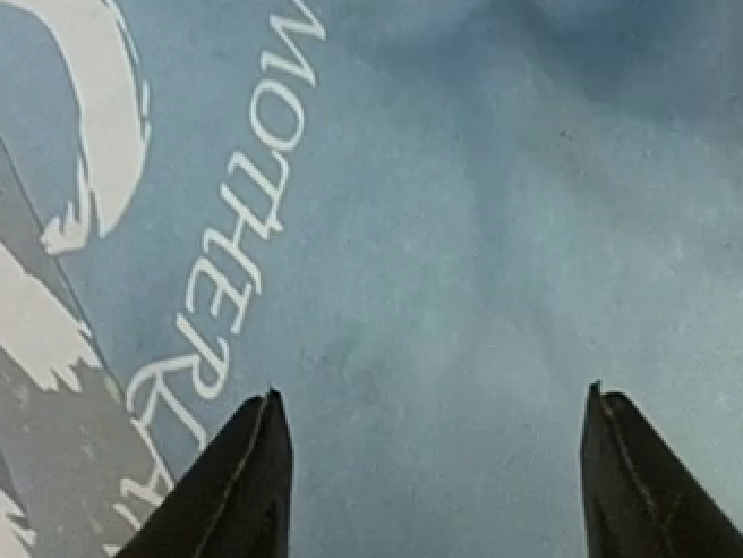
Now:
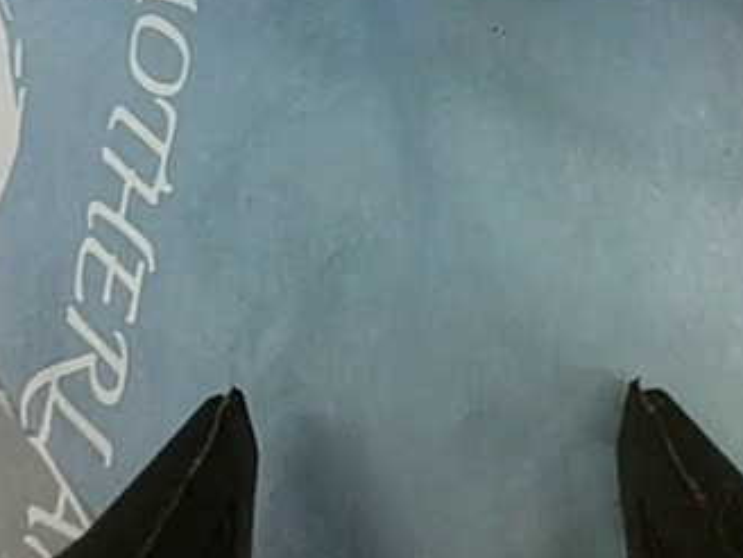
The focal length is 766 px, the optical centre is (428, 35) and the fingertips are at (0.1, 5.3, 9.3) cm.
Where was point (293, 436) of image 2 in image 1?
[366, 437]
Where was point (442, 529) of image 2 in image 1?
[480, 524]
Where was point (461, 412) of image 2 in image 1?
[506, 430]
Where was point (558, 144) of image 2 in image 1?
[602, 227]
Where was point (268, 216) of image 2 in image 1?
[362, 259]
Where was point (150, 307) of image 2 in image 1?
[254, 322]
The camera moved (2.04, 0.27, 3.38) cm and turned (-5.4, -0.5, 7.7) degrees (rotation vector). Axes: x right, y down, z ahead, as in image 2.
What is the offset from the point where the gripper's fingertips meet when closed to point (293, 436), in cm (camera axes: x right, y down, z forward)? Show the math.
In image 1: (366, 437)
Lens distortion: too large to triangulate
Depth by eye ≈ 10.7 cm
Right of the camera ≈ -2.1 cm
Down from the camera ≈ 6.2 cm
From the fingertips = (right, down, depth) − fingertips = (-2.1, 6.2, 10.7) − (0.1, 5.3, 9.3) = (-2.2, 0.9, 1.4) cm
Would the fingertips close on that exact spot? maybe
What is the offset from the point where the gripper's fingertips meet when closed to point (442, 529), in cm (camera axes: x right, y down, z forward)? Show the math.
In image 1: (480, 524)
Lens distortion: large, but it has little effect on this depth
Without the rotation = (480, 524) rotated by (5.4, 0.5, -7.7) degrees = (541, 418)
Shift in y = 418 − 529 = -111 px
Pixels from centre = 418 − 35 = 383 px
Depth = (focal length × move down − pixels from centre × move ahead) ÷ shift = (766 × 0.27 − 383 × 3.38) ÷ (-111) = (206.82 − 1294.54) ÷ (-111) = -1087.72 ÷ (-111) = 9.8 cm
Right of the camera ≈ 0.2 cm
Down from the camera ≈ 7.4 cm
From the fingertips = (right, down, depth) − fingertips = (0.2, 7.4, 9.8) − (0.1, 5.3, 9.3) = (0.1, 2.1, 0.5) cm
Would the fingertips close on that exact spot? no
